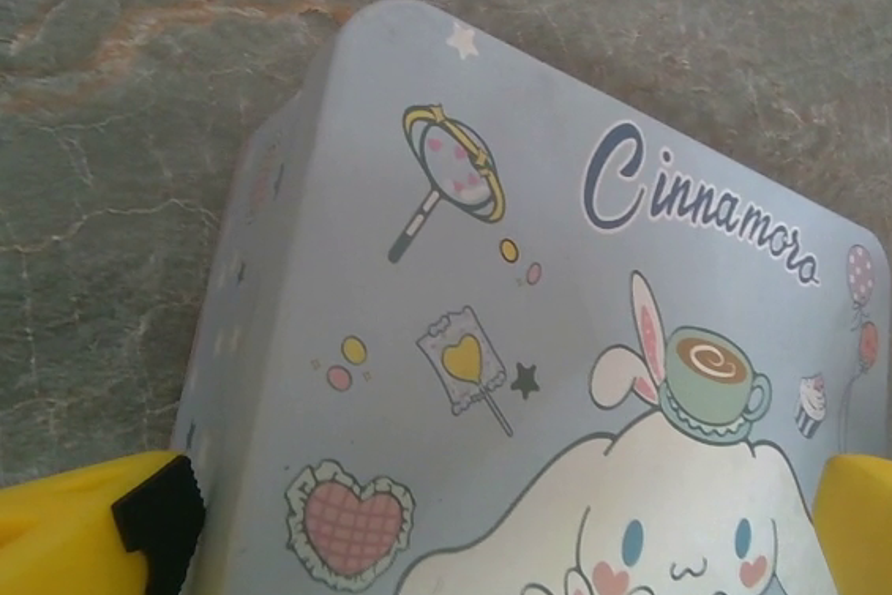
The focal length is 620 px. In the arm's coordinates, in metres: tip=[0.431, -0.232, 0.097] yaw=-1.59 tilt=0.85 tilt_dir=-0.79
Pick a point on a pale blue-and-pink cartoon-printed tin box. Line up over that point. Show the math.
Pale blue-and-pink cartoon-printed tin box: at (534, 363)
Spot straight below the gripper: (486, 477)
Offset right in the picture: about 0.010 m
Offset up in the picture: about 0.017 m
Picture right, in the arm's axes = (cos(yaw), sin(yaw)) = (cos(-1.59), sin(-1.59)) = (-0.019, -1.000)
Picture up, in the arm's axes = (-sin(yaw), cos(yaw)) = (1.000, -0.019)
Move = offset right * picture right + offset up * picture up = 0.010 * (-0.019, -1.000) + 0.017 * (1.000, -0.019) = (0.017, -0.010) m
Target = tip + move = (0.431, -0.232) + (0.017, -0.010) = (0.448, -0.242) m
Length of the move = sqrt(0.017^2 + (-0.010)^2) = 0.01972 m
Lined up already (within 0.02 m)? 0.01972 < 0.02, so yes
